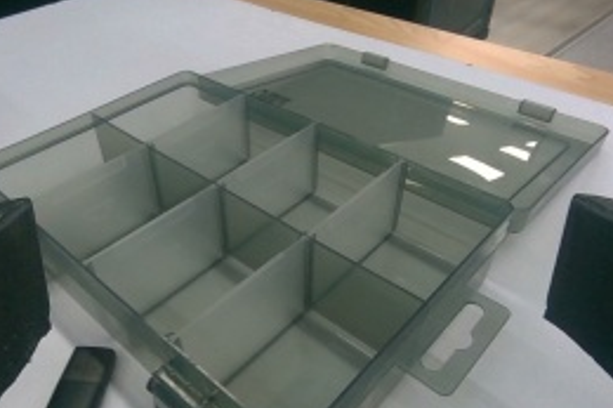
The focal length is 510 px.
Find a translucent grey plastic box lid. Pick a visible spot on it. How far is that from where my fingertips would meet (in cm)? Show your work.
Where the fingertips would meet: pixel (301, 253), depth ≈ 11.2 cm
Translucent grey plastic box lid: pixel (498, 142), depth ≈ 29.8 cm
Forward = object depth - fingertip depth = 29.8 - 11.2 = 18.6 cm
Right of the fingertips ≈ 13.0 cm
Down from the fingertips ≈ -5.4 cm
Distance = √(forward² + right² + down²) = √(18.6² + 13.0² + (-5.4)²) = 23.3 cm
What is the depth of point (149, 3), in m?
0.521
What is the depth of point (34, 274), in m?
0.078
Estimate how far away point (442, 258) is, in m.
0.229
